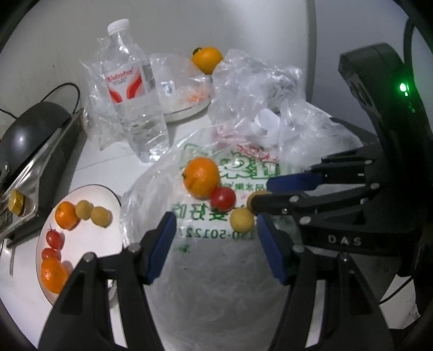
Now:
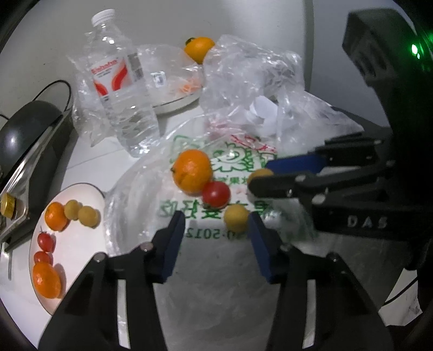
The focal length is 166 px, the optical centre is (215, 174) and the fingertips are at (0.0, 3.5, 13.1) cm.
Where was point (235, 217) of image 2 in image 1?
[240, 219]
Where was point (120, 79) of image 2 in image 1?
[135, 89]
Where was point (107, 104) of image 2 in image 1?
[121, 111]
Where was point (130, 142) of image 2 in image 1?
[141, 148]
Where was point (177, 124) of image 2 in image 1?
[187, 132]
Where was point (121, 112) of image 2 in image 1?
[135, 120]
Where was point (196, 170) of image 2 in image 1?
[205, 176]
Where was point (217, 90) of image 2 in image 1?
[225, 102]
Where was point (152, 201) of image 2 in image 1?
[163, 203]
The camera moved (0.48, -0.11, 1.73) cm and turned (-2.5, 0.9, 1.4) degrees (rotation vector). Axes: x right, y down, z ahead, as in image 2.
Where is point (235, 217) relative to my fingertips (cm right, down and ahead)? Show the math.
Match in image 1: (240, 219)
Lens distortion: small
Corrected for the turn = (240, 219) rotated by (2.5, -0.9, -1.4) degrees = (238, 211)
Parallax in y = 211 - 217 = -6 px, too small to triangulate
Estimated depth ≈ 13.3 cm
Right of the camera = (x - centre x) * depth / focal length = (235 - 215) * 13.3 / 166 = 1.6 cm
Down from the camera = (y - centre y) * depth / focal length = (217 - 174) * 13.3 / 166 = 3.4 cm
Offset = (right, down, depth) - fingertips = (1.6, 3.4, 13.3) - (0.0, 3.5, 13.1) = (1.6, -0.1, 0.2) cm
Between the fingers? yes
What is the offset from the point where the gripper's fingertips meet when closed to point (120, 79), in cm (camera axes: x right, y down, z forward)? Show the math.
Match in image 1: (135, 89)
Lens distortion: too large to triangulate
Estimated depth ≈ 14.8 cm
Right of the camera ≈ -11.1 cm
Down from the camera ≈ -11.1 cm
Offset = (right, down, depth) - fingertips = (-11.1, -11.1, 14.8) - (0.0, 3.5, 13.1) = (-11.1, -14.6, 1.7) cm
Between the fingers? no
